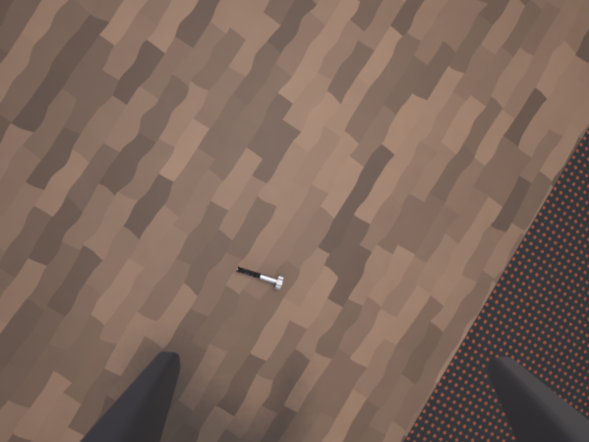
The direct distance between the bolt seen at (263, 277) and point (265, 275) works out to 0.002 metres.
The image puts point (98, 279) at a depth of 0.306 metres.
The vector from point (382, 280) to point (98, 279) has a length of 0.221 metres.
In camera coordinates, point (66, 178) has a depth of 0.302 metres.
